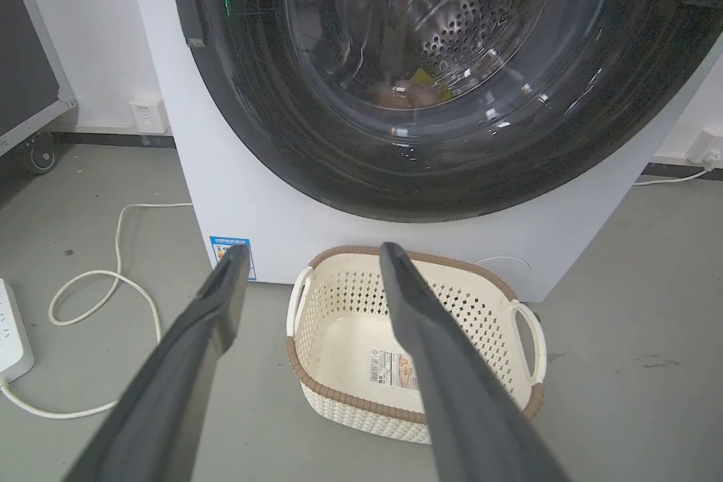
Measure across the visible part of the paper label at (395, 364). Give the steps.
Actual span: about 5.4 cm
Edge pixels: (392, 386), (397, 353)
Apparent span = sqrt((397 - 392)^2 + (386 - 353)^2) = 33 px
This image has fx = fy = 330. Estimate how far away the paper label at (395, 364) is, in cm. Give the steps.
Distance from the camera = focal length * actual span / apparent span = 330 * 5.4 / 33 = 54.0 cm
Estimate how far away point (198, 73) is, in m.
0.37
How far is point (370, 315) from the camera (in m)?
0.60
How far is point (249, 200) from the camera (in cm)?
49.6
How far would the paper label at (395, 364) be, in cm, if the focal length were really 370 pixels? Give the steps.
Distance from the camera = focal length * actual span / apparent span = 370 * 5.4 / 33 = 60.5 cm
